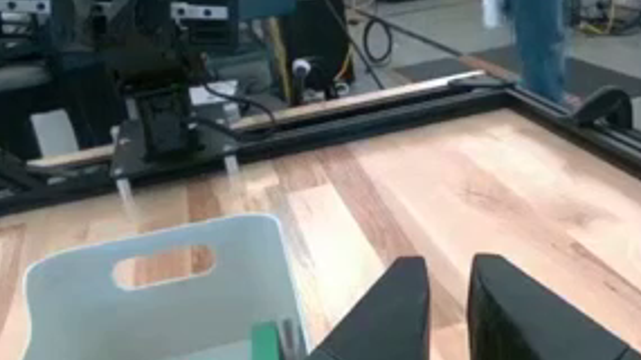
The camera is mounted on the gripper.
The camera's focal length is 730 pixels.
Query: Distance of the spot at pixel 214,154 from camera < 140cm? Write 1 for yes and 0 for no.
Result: 1
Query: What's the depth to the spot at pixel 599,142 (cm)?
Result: 62.8
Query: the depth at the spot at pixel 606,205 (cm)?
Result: 53.6
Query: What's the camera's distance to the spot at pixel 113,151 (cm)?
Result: 85.2
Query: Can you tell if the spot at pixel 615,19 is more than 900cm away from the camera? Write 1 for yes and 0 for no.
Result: 0
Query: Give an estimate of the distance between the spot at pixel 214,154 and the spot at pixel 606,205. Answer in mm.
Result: 382
